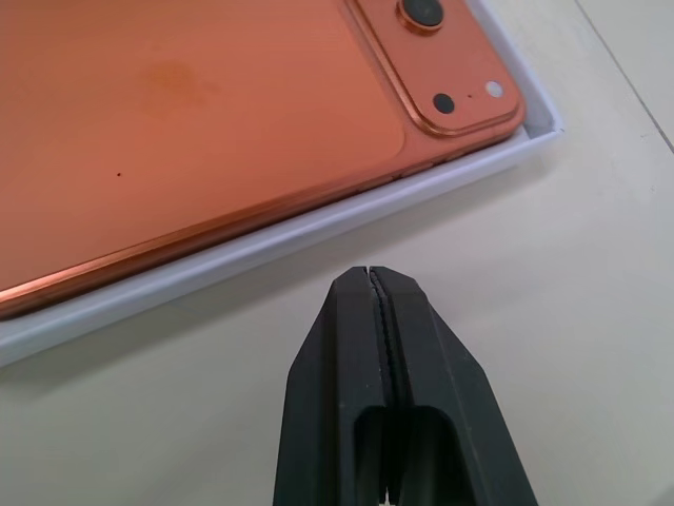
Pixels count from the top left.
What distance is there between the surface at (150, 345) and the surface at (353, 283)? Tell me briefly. Around 2.2 inches, point to point.
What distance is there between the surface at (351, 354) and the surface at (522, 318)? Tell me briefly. Around 3.5 inches, point to point.
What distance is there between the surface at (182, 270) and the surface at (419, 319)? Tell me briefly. Around 2.3 inches, point to point.
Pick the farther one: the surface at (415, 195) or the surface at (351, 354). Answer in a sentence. That would be the surface at (415, 195).
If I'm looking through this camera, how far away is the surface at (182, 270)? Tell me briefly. Roughly 4.0 inches from the viewpoint.
